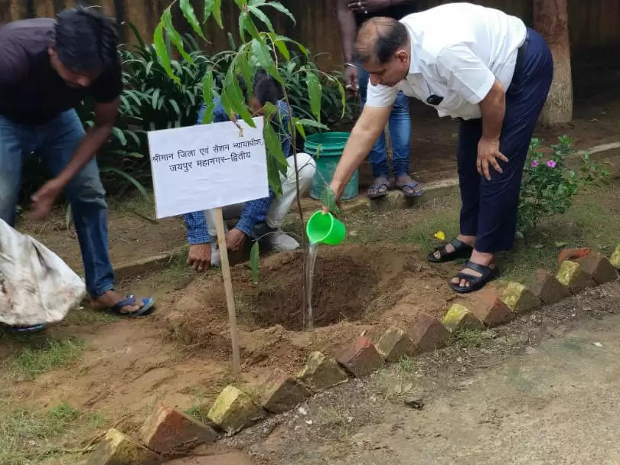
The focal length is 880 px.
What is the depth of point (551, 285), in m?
3.785
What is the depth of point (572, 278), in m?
3.898
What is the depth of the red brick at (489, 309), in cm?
357.8
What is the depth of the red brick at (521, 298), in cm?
367.4
